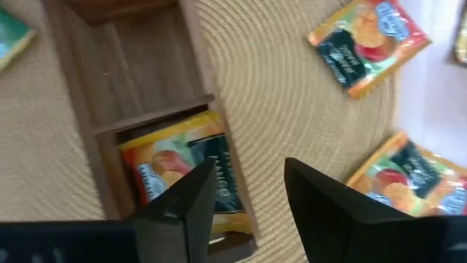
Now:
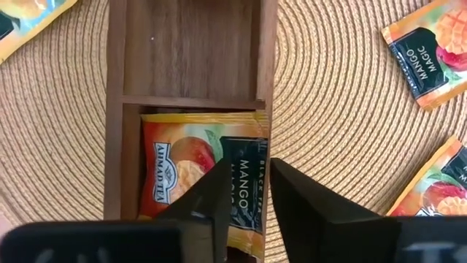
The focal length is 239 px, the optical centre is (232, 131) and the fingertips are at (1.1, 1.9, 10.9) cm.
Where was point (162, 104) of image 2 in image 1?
[129, 123]
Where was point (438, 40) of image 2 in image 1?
[355, 38]
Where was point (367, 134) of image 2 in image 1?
[307, 126]
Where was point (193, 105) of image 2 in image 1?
[156, 116]
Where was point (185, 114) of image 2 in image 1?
[153, 133]
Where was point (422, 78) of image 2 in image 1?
[347, 72]
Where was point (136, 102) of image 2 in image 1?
[107, 130]
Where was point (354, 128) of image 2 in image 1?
[295, 123]
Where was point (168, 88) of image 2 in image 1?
[133, 111]
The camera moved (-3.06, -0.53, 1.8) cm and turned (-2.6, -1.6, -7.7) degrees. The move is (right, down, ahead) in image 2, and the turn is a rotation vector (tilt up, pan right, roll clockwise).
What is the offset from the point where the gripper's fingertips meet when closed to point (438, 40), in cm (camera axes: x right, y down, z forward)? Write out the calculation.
Same point in image 1: (355, 38)
Lens distortion: small
Corrected for the turn = (355, 38) rotated by (2.6, 1.6, 7.7) degrees = (378, 42)
Shift in x = 378 - 438 = -60 px
Pixels from centre = 378 - 232 = 146 px
Depth = (focal length * move right - pixels from centre * move ahead) / shift = (239 * (-3.06) - 146 * 1.8) / (-60) = (-731.34 - 262.8) / (-60) = -994.14 / (-60) = 16.6 cm
Right of the camera ≈ 14.6 cm
Down from the camera ≈ -6.4 cm
Offset = (right, down, depth) - fingertips = (14.6, -6.4, 16.6) - (1.1, 1.9, 10.9) = (13.5, -8.3, 5.7) cm
Between the fingers? no
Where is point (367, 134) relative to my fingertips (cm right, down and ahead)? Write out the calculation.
Same point in image 1: (307, 126)
Lens distortion: small
Corrected for the turn = (307, 126) rotated by (2.6, 1.6, 7.7) degrees = (315, 126)
Shift in x = 315 - 367 = -52 px
Pixels from centre = 315 - 232 = 83 px
Depth = (focal length * move right - pixels from centre * move ahead) / shift = (239 * (-3.06) - 83 * 1.8) / (-52) = (-731.34 - 149.4) / (-52) = -880.74 / (-52) = 16.9 cm
Right of the camera ≈ 9.7 cm
Down from the camera ≈ 0.3 cm
Offset = (right, down, depth) - fingertips = (9.7, 0.3, 16.9) - (1.1, 1.9, 10.9) = (8.6, -1.6, 6.0) cm
Between the fingers? no
